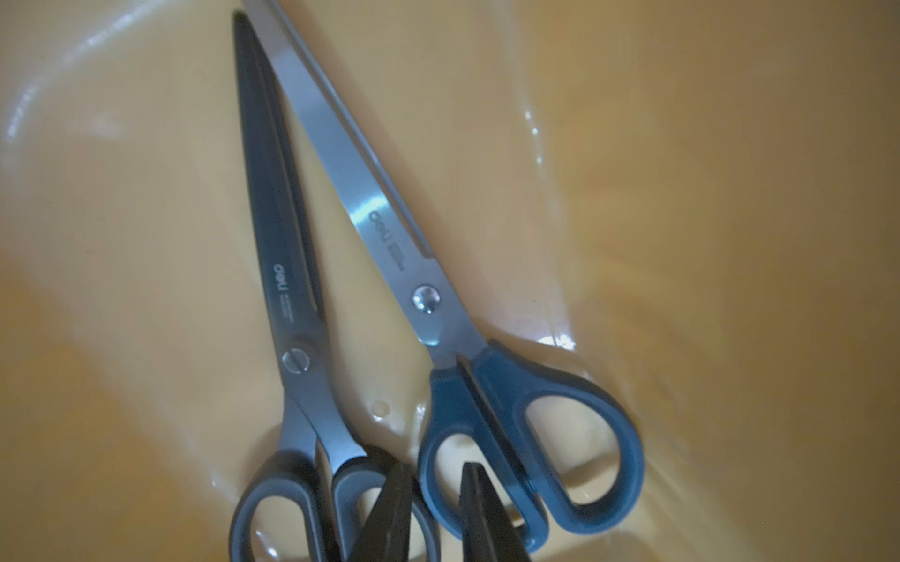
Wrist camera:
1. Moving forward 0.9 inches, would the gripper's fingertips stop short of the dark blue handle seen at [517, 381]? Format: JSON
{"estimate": false}
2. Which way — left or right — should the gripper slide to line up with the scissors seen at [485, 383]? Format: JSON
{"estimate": "right"}
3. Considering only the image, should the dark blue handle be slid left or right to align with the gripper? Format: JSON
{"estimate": "left"}
